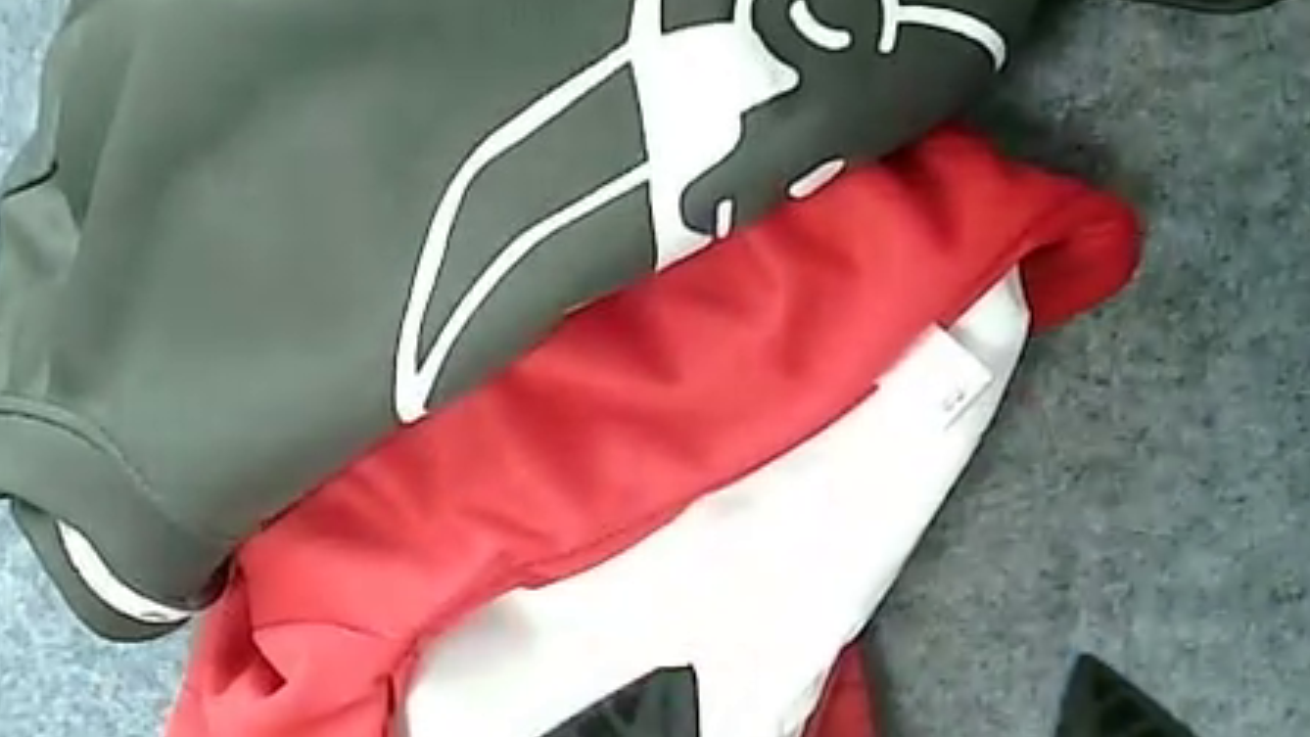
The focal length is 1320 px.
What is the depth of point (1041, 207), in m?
0.235
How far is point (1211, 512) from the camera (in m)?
0.270
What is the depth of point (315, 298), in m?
0.231
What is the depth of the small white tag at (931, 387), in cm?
23.4
